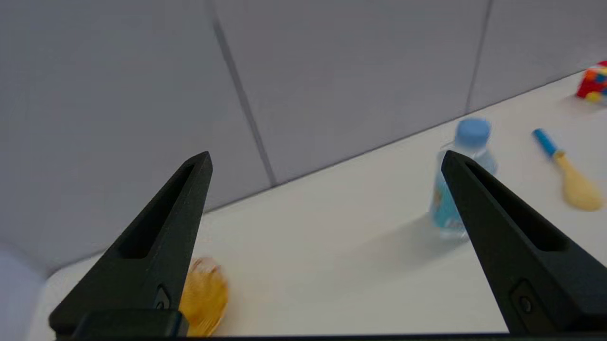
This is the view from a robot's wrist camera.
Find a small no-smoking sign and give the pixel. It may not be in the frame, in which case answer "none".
none
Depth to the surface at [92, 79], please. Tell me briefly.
In this image, the depth of the surface at [92, 79] is roughly 35.9 centimetres.
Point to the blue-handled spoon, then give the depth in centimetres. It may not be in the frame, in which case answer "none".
[568, 173], 45.7 centimetres
